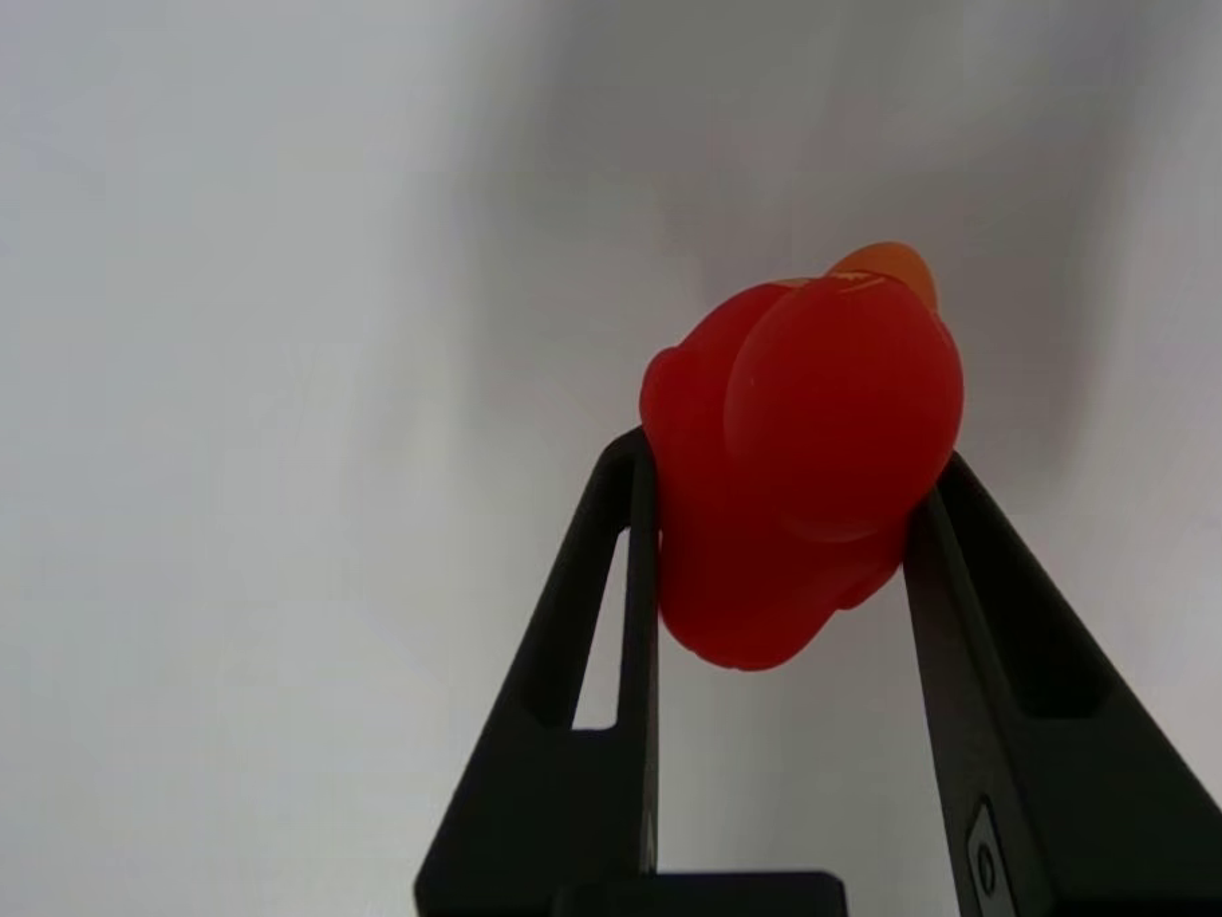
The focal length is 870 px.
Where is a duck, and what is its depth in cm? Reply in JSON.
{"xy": [801, 449], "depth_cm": 9.4}
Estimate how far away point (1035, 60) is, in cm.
14.4
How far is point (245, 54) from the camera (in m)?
0.144
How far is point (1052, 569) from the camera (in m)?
0.159
